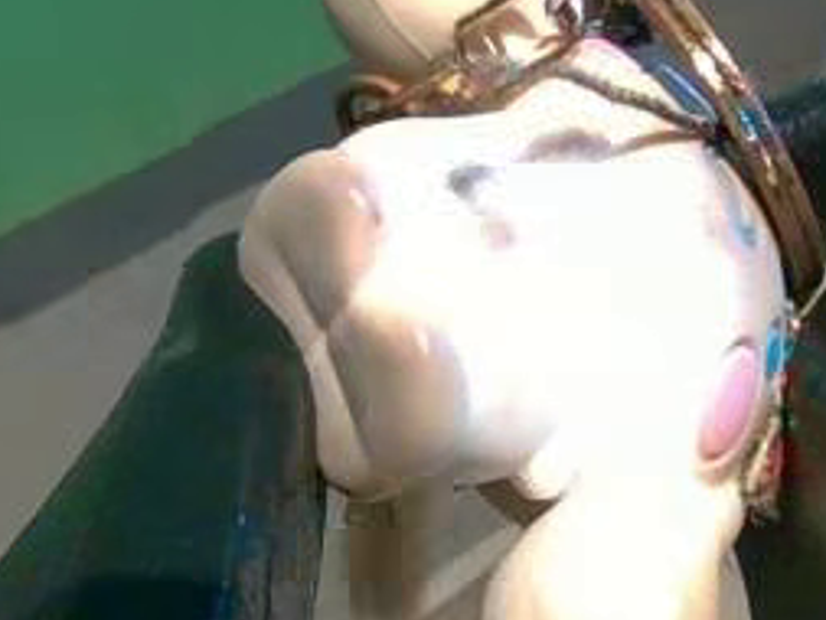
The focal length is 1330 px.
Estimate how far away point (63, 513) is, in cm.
7.0
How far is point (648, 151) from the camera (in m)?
0.091
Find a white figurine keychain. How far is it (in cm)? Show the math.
Position in the image: (543, 279)
Opposite edges: (244, 236), (780, 392)
Apparent size = sqrt((780 - 244)^2 + (392 - 236)^2) = 558 px
Physical size ≈ 3.6 cm
Distance = focal length * physical size / apparent size = 1330 * 3.6 / 558 = 8.6 cm
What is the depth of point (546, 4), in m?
0.095
